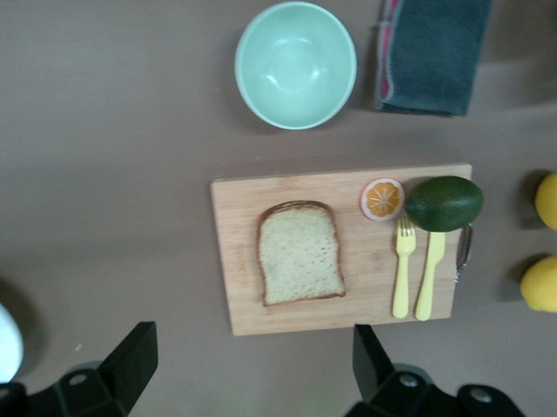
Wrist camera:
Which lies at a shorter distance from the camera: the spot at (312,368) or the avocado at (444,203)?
avocado at (444,203)
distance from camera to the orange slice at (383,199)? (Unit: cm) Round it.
43
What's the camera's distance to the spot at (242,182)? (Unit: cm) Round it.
42
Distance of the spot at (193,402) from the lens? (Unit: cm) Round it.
56
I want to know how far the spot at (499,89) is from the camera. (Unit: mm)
406
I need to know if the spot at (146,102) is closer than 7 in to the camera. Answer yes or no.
No
